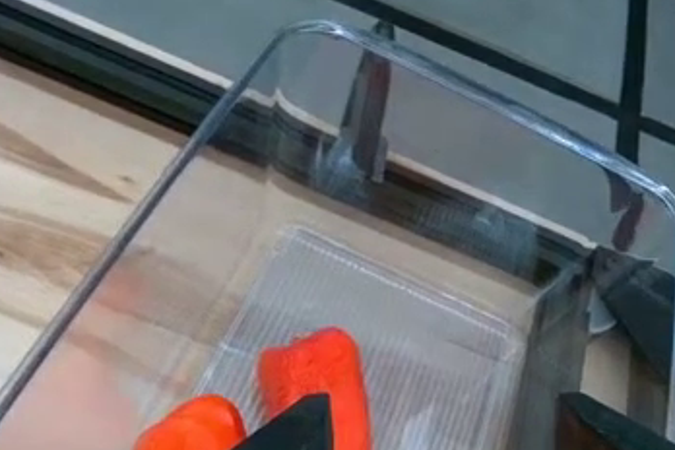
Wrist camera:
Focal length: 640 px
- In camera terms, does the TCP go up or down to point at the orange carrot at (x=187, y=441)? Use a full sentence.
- The gripper, to aim squarely at the orange carrot at (x=187, y=441), must move in the image down.
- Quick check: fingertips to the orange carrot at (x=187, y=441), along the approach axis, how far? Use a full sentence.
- The along-axis distance from the fingertips to the orange carrot at (x=187, y=441) works out to 0.073 m.
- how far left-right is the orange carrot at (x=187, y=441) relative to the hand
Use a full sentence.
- To be in line with the orange carrot at (x=187, y=441), the fingertips should slide 0.072 m to the left.
